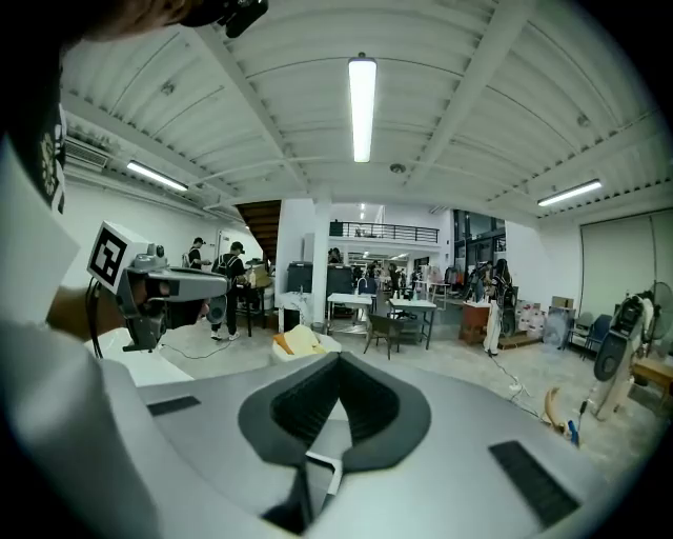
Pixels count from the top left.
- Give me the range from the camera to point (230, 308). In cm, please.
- Its depth is about 221.0 centimeters.
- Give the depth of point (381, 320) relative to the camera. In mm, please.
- 2109 millimeters or so.
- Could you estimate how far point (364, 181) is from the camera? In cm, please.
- Somewhere near 271.0 centimeters.
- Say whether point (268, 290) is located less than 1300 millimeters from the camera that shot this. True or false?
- False
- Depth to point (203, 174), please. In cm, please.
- About 210.2 centimeters.
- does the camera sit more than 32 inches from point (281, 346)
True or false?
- True
